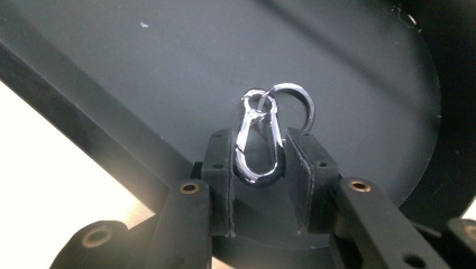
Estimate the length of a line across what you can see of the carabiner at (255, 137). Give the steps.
Physical size ≈ 1.8 cm
Opposite edges: (237, 137), (280, 137)
Apparent size = 280 − 237 = 43 px
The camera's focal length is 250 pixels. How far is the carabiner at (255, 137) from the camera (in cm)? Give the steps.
Distance = focal length × physical size / apparent size = 250 × 1.8 / 43 = 10.5 cm
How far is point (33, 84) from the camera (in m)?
0.127
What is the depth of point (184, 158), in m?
0.127
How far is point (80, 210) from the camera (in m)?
0.127
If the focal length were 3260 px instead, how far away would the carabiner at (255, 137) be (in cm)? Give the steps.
Distance = focal length × physical size / apparent size = 3260 × 1.8 / 43 = 136.5 cm
